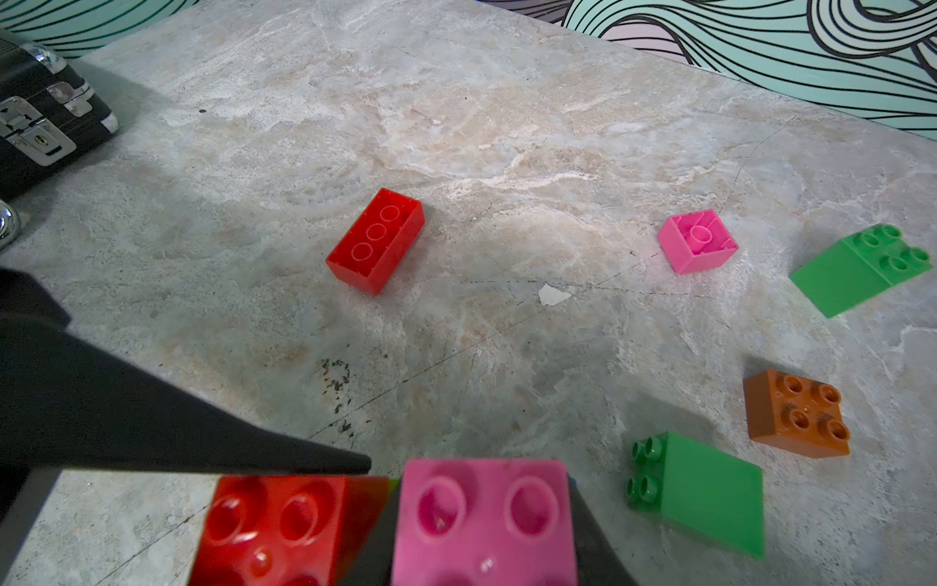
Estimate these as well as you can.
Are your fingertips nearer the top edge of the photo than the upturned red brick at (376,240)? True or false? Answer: False.
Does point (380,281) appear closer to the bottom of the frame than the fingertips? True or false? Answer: False.
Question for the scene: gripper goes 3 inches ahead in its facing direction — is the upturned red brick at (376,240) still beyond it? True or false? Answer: True
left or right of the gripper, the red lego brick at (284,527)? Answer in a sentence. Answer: Aligning the TCP with the red lego brick at (284,527) requires a shift to the left.
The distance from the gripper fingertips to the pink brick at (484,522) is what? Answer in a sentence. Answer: The pink brick at (484,522) is located 0.042 meters from the end effector's fingertips.
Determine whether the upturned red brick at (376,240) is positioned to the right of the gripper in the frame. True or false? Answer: False
